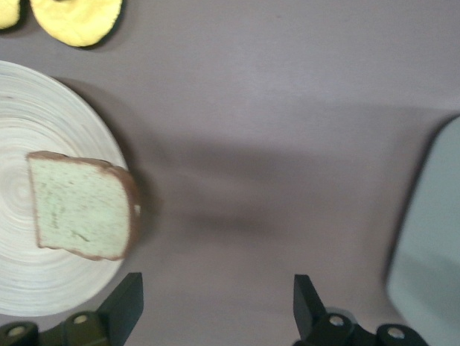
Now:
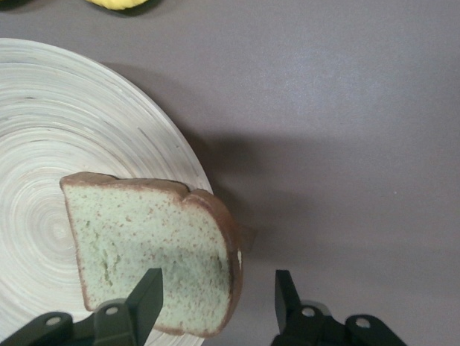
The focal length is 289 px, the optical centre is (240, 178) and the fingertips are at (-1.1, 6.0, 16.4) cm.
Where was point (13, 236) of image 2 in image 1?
out of view
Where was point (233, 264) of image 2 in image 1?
[132, 212]
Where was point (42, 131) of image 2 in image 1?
[16, 120]
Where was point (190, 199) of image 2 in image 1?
[109, 170]
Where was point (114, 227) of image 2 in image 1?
[61, 187]
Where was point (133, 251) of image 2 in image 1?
[73, 204]
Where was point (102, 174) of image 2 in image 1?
[57, 153]
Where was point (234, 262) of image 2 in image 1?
[132, 211]
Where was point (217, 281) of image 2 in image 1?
[122, 222]
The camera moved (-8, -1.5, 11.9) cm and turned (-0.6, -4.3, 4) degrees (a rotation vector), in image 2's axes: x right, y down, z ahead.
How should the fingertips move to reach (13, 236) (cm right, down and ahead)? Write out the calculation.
In image 1: out of view, so can't triangulate
Depth ≈ 25.1 cm
Right of the camera ≈ -20.0 cm
Down from the camera ≈ 5.1 cm
Offset = (right, down, depth) − fingertips = (-20.0, 5.1, 25.1) − (-1.1, 6.0, 16.4) = (-18.9, -0.9, 8.7) cm
Would closing now pinch that exact spot? no
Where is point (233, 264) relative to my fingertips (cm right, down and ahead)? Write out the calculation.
In image 1: (132, 212)
Lens distortion: small
Corrected for the turn = (132, 212) rotated by (0.6, 4.3, -4) degrees = (159, 215)
Shift in x = 159 − 233 = -74 px
Pixels from centre = 159 − 240 = -81 px
Depth = (focal length × move right − pixels from centre × move ahead) / shift = (289 × (-8) − (-81) × 11.9) / (-74) = (-2312 − (-963.9)) / (-74) = -1348.1 / (-74) = 18.2 cm
Right of the camera = (x − centre x) × depth / focal length = (233 − 240) × 18.2 / 289 = -0.4 cm
Down from the camera = (y − centre y) × depth / focal length = (264 − 178) × 18.2 / 289 = 5.4 cm
Offset = (right, down, depth) − fingertips = (-0.4, 5.4, 18.2) − (-1.1, 6.0, 16.4) = (0.7, -0.6, 1.8) cm
Would closing now pinch that exact spot? no
